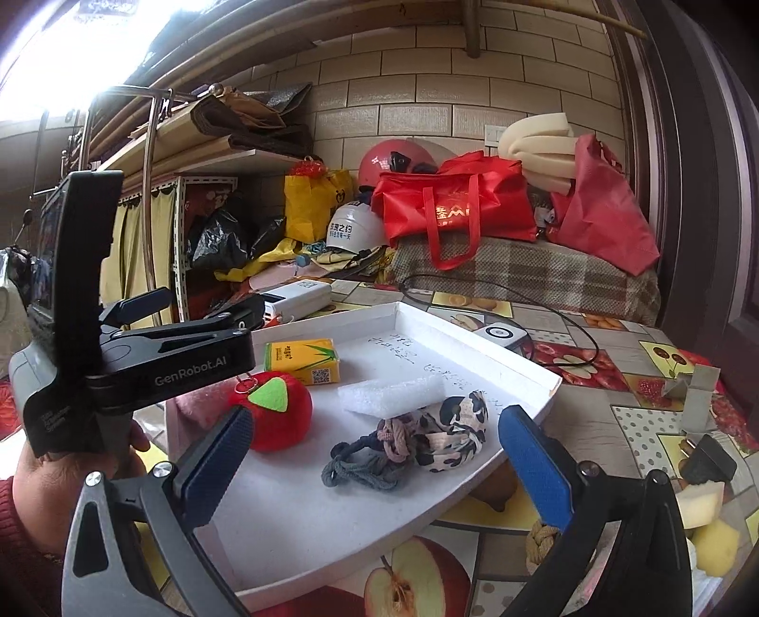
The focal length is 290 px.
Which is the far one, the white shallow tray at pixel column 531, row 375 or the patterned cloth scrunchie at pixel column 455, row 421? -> The white shallow tray, it's more distant.
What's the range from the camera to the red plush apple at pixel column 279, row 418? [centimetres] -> The red plush apple at pixel column 279, row 418 sits about 18.4 cm away.
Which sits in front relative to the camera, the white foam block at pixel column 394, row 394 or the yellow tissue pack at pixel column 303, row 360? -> That would be the white foam block.
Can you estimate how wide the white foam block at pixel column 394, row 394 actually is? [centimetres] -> Around 2.4 cm across.
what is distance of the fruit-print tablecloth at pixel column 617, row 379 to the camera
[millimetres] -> It's about 291 mm away.
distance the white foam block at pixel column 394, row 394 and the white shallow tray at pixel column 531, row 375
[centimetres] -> Best guess: 15.2 cm.
